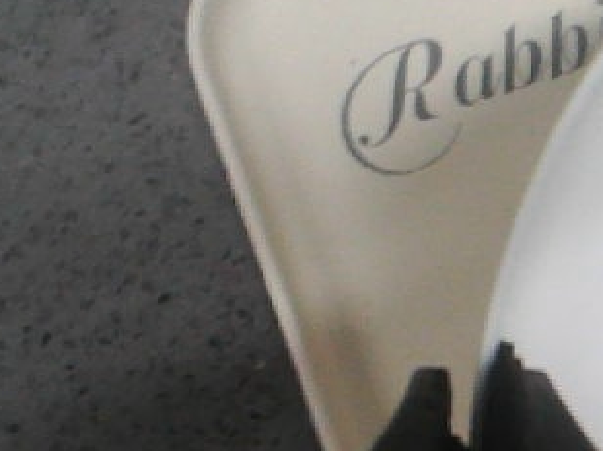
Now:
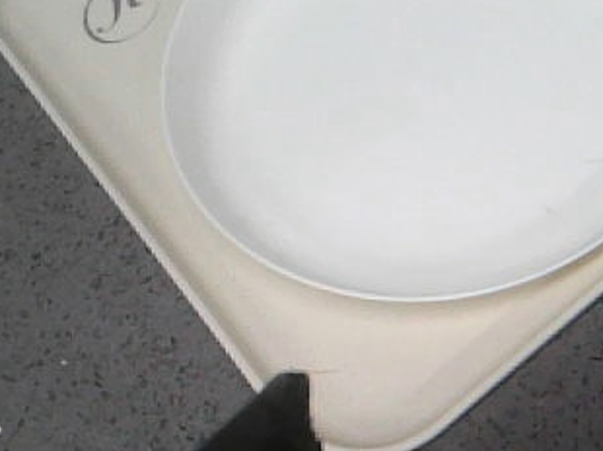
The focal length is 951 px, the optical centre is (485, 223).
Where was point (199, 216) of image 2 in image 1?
out of view
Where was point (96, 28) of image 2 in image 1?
[358, 134]
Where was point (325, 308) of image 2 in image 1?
out of view
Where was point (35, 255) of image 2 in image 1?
out of view
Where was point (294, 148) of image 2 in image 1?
out of view
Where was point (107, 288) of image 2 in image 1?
out of view
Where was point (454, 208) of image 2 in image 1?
out of view
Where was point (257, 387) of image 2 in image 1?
out of view
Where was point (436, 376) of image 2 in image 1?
out of view
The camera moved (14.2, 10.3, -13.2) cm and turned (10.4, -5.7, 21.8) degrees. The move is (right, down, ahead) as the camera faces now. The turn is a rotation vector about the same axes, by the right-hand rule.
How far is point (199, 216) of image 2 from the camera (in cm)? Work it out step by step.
Match in image 1: out of view, so can't triangulate
Depth ~ 32.3 cm
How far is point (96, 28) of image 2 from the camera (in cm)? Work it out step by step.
Match in image 1: (358, 134)
Lens distortion: small
With the camera's turn undone = (358, 134) rotated by (-10.4, 5.7, -21.8) degrees = (460, 339)
Parallax in x = 460 - 96 = 364 px
Pixels from centre = 460 - 485 = -25 px
Depth = (focal length * move right - pixels from centre * move ahead) / parallax = (951 * 14.2 - (-25) * (-13.2)) / 364 = (13504.2 - 330) / 364 = 13174.2 / 364 = 36.2 cm
